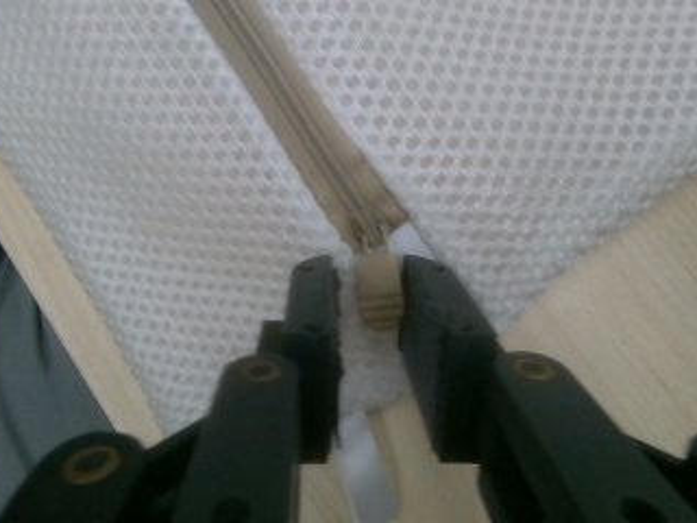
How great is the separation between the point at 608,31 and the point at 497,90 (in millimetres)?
33

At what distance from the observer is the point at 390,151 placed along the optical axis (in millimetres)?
102

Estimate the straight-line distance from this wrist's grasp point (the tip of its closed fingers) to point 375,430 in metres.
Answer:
0.034

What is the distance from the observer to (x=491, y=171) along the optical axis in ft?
0.412

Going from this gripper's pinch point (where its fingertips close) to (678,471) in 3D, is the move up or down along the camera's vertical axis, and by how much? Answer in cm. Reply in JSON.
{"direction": "down", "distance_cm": 1.8}

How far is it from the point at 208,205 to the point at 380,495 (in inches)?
3.10

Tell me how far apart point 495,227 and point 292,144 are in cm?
5.0

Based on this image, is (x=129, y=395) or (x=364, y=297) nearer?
(x=364, y=297)

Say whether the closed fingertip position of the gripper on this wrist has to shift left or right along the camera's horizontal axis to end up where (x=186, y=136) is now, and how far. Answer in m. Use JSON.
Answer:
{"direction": "left", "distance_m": 0.038}

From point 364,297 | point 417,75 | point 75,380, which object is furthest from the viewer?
point 75,380

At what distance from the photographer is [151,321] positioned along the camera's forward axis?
11.4 centimetres

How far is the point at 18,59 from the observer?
0.393ft

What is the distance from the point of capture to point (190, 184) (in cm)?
10.2

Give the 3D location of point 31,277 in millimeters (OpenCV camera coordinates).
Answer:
(-98, 5, 140)

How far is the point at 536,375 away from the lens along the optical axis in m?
0.066

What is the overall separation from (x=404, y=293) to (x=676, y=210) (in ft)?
0.278

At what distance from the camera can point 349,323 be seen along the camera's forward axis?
0.101m

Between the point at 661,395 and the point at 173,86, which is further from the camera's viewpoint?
the point at 661,395

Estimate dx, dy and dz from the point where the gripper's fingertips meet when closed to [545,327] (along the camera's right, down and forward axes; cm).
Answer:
(4.7, 1.1, 1.1)

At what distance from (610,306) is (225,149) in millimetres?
106

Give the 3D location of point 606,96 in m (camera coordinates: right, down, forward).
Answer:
(0.067, -0.043, 0.126)

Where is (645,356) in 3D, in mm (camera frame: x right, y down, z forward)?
(78, 25, 128)

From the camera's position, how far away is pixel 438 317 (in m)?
0.077

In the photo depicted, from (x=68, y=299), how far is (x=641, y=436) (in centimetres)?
16.5

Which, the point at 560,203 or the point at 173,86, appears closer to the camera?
the point at 173,86

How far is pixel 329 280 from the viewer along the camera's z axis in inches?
3.47

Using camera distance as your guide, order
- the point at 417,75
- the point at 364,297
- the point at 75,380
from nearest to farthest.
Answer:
the point at 364,297 → the point at 417,75 → the point at 75,380
